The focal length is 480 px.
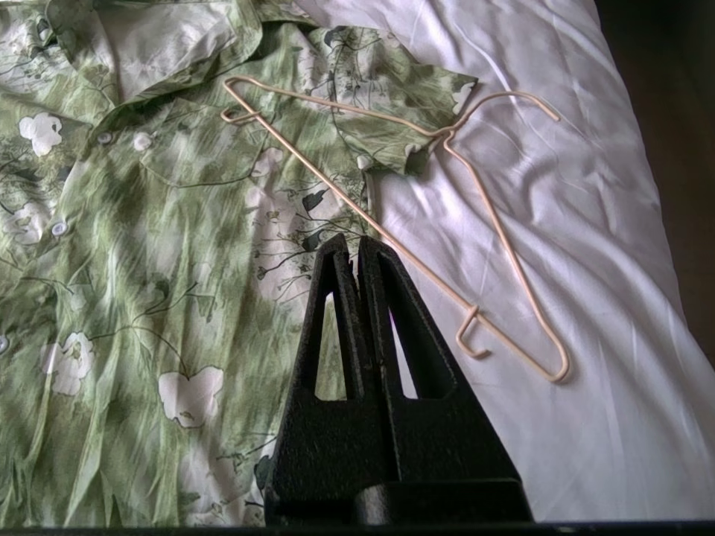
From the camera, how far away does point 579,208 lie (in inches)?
16.08

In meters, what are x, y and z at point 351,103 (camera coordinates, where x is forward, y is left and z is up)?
(0.455, 0.006, 0.155)

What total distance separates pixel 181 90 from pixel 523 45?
1.179ft

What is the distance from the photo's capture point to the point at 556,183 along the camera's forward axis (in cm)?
42.0

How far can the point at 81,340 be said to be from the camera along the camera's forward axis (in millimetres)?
311

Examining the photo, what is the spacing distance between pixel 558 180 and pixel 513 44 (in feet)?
0.62

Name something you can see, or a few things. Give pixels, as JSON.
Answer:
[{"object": "thin cream wire hanger", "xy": [407, 259]}]

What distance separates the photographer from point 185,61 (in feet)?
1.58

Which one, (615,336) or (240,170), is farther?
(240,170)

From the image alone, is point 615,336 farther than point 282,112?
No

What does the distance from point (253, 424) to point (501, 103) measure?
371 millimetres

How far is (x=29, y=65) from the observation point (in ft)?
1.60

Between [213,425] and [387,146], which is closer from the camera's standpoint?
[213,425]

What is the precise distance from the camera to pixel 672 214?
4.127 feet

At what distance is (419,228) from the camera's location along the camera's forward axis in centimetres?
37.9

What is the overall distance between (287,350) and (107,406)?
118mm

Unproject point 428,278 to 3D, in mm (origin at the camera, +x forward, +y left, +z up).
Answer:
(355, -51, -8)

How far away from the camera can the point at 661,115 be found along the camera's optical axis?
1416mm
